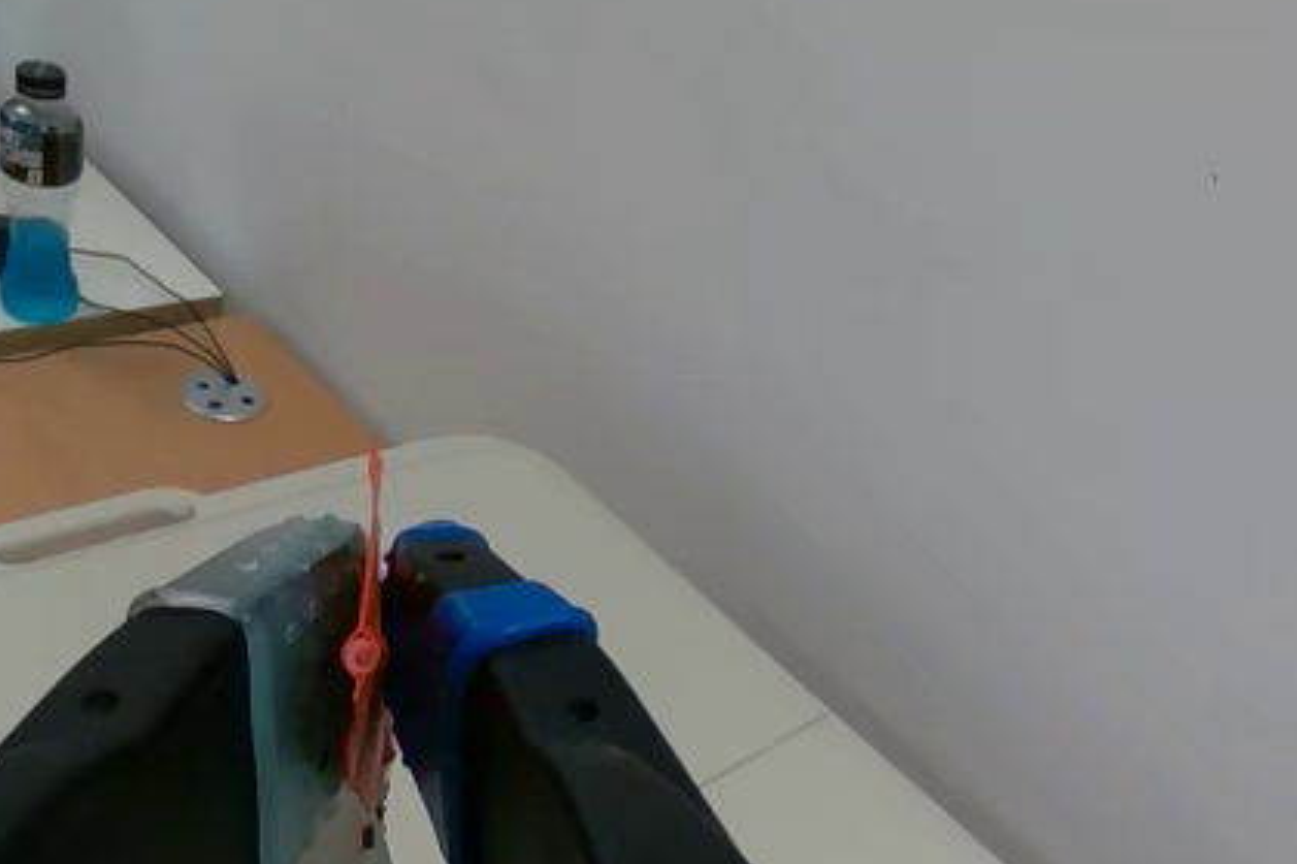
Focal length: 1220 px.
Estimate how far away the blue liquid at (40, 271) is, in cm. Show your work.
Physical size ≈ 8.9 cm
Edges: (40, 221), (40, 323)
Size in pixels = 323 - 221 = 102 px
Depth = focal length × physical size / size in pixels = 1220 × 8.9 / 102 = 106.5 cm
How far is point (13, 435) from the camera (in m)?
0.974
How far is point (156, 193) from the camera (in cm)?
124.5
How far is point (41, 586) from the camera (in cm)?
56.7
